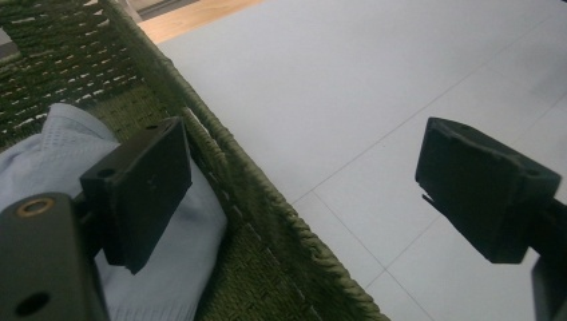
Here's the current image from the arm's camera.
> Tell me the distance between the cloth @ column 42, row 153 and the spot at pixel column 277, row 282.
0.182 m
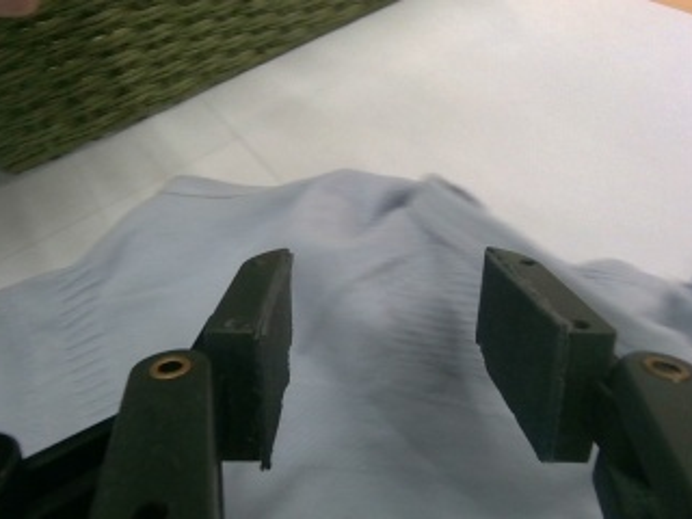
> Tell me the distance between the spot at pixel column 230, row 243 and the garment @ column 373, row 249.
0.068 m
